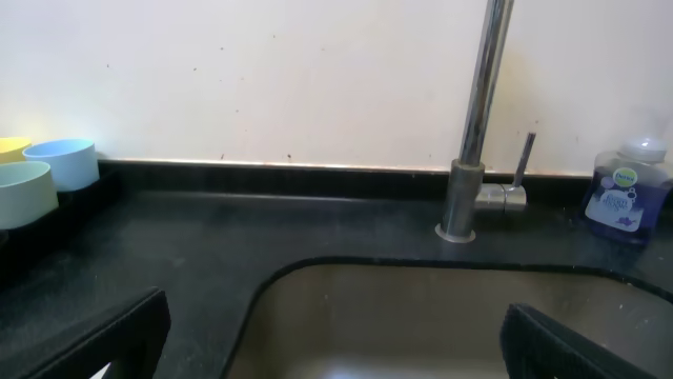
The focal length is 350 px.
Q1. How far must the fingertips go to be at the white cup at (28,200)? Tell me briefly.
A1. About 16.8 inches.

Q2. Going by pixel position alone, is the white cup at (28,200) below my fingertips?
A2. No.

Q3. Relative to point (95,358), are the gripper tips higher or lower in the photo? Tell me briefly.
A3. In the photo, the gripper tips appear higher than point (95,358).

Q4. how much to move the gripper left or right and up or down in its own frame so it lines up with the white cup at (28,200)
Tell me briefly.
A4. Go 13.2 inches left and 4.1 inches down.

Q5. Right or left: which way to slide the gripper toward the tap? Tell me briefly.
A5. I'm going with right.

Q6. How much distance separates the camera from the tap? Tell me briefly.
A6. Roughly 15.4 inches from the viewpoint.

